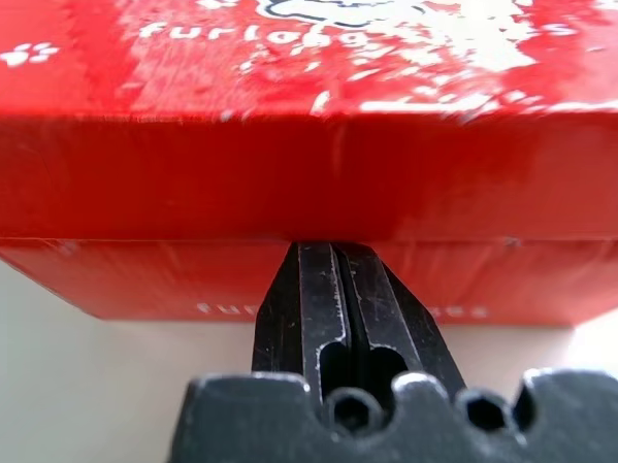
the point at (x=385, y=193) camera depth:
7 cm.
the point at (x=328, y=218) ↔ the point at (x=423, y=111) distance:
3 cm.
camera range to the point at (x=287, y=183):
7 cm.
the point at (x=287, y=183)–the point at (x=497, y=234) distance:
5 cm.
